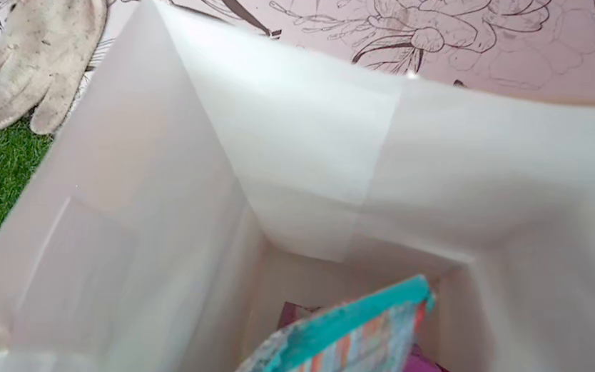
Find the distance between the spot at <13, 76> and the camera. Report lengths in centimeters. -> 42.3
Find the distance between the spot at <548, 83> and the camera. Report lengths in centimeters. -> 37.8
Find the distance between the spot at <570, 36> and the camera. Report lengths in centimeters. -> 38.7
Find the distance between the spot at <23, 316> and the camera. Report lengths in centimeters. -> 10.3
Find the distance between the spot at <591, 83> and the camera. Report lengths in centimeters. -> 37.4
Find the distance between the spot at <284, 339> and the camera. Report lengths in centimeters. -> 9.6
